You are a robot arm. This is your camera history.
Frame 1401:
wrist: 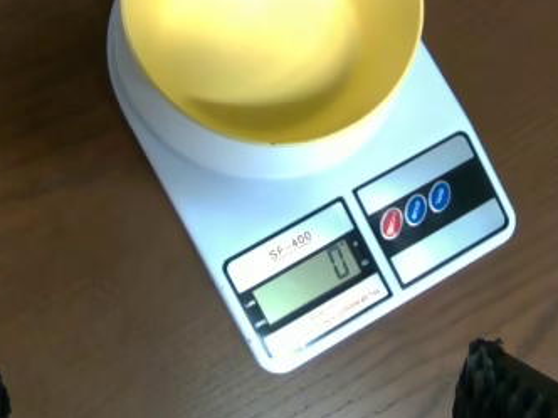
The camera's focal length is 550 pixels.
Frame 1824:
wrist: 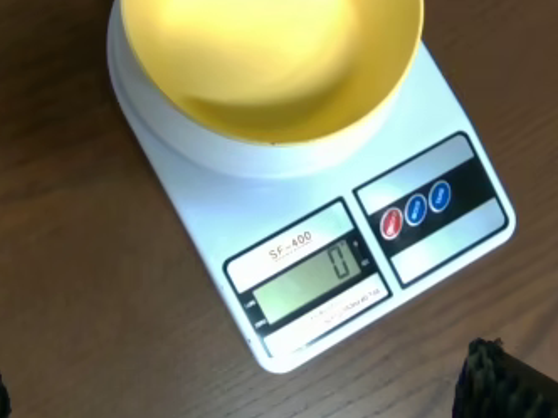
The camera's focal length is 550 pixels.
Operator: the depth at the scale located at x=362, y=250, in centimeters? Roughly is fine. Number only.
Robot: 27
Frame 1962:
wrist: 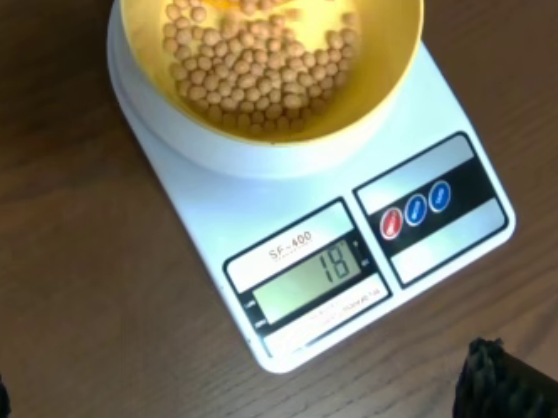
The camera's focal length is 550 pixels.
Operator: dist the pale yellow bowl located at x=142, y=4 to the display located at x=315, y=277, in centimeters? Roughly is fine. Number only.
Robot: 15
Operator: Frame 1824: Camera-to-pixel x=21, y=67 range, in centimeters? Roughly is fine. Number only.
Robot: 27
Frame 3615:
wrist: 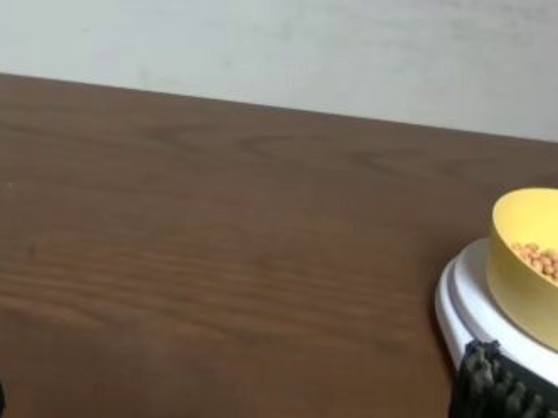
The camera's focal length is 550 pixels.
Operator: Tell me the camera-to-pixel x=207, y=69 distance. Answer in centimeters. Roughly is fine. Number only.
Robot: 59
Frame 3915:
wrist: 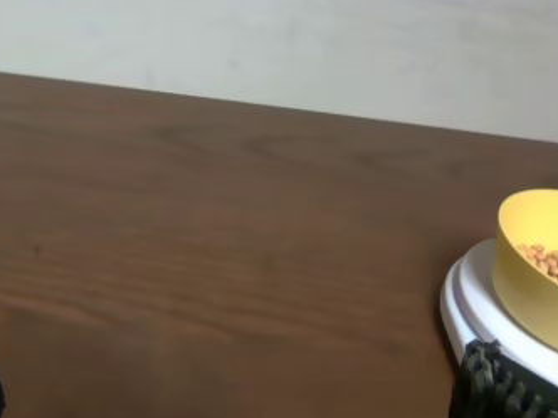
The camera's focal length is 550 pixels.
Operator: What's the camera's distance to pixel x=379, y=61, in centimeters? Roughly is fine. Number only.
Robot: 60
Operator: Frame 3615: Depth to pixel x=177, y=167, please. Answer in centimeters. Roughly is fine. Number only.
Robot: 47
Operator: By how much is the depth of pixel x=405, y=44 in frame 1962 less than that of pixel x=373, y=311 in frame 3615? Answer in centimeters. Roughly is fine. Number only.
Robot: 14
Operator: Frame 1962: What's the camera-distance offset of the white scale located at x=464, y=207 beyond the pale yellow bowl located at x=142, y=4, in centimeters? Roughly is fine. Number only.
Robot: 7
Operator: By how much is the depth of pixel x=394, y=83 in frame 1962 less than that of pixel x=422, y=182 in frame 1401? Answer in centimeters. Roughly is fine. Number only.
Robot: 6
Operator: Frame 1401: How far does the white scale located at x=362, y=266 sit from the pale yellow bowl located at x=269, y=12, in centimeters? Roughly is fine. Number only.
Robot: 13
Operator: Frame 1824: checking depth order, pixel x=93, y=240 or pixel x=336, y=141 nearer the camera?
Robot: pixel x=336, y=141
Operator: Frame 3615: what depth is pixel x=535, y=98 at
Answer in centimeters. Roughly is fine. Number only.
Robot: 64
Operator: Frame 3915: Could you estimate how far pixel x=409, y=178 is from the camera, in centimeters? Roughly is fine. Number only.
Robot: 53
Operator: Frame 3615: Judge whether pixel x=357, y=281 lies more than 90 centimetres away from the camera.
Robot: nope
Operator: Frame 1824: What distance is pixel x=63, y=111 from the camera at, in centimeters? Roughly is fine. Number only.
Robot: 27
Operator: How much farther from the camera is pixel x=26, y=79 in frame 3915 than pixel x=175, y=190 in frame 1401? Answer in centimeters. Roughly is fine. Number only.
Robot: 30
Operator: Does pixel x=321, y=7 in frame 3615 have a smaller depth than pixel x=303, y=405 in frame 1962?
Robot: nope
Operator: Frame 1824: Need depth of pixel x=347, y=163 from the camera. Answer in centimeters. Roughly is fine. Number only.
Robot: 27
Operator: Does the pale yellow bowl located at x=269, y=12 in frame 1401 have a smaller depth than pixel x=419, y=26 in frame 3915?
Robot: yep
